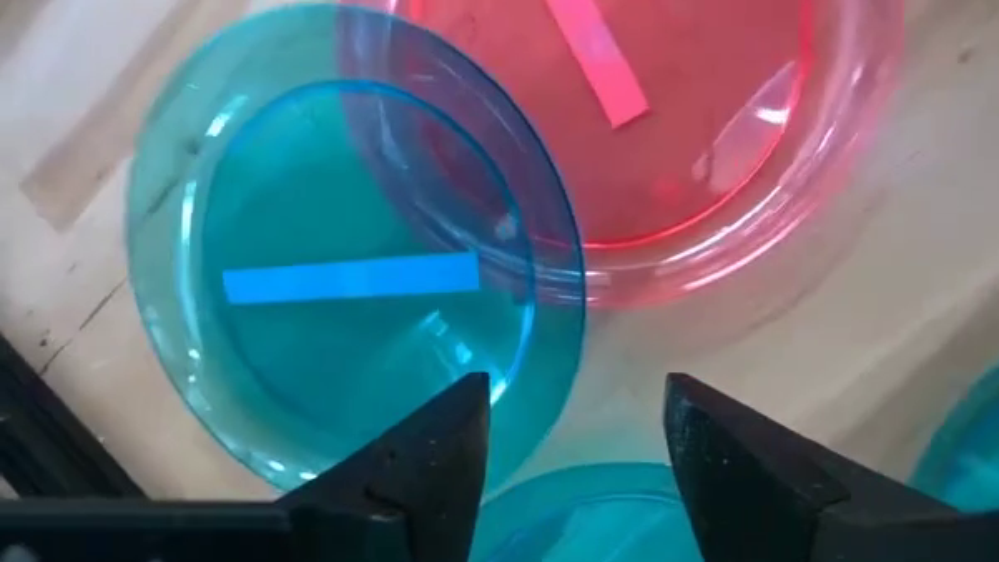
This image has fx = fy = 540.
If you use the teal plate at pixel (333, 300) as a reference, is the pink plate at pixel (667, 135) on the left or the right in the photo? Right.
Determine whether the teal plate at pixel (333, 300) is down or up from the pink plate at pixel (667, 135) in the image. Down.
